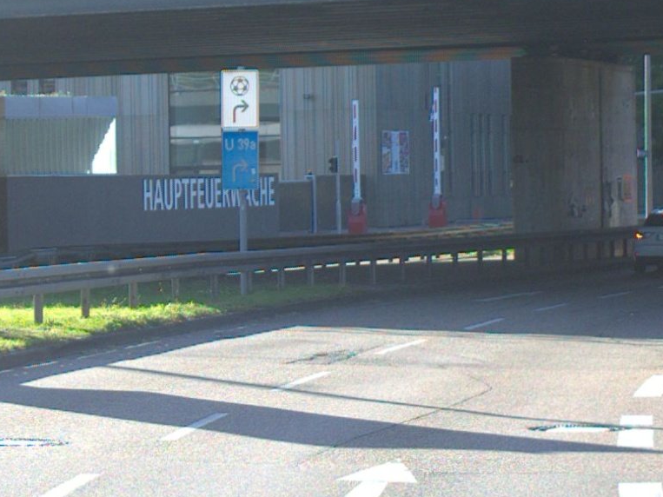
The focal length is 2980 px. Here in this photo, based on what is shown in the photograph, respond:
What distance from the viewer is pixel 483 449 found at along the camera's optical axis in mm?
21941

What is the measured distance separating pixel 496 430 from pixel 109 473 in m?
5.66

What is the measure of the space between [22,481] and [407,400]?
9.63 m

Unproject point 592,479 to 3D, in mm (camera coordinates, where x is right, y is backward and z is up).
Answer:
(1687, -19386, -1488)

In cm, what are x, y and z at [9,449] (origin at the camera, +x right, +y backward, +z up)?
(-230, -2112, -142)

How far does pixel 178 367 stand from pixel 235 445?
10043 millimetres

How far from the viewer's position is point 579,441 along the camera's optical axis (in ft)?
76.2

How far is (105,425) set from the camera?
78.4ft

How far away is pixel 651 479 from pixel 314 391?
30.6 feet

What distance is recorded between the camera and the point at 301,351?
35.3 metres

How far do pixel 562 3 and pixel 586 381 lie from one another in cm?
1972

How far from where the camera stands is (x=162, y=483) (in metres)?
18.7

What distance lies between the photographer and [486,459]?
20979 millimetres

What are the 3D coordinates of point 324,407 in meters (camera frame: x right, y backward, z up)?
(-0.06, -26.50, -1.41)

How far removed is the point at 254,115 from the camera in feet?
151

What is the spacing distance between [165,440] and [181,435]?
1.74ft

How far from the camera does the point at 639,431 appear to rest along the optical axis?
24.2 metres

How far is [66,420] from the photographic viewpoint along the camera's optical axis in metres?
24.2
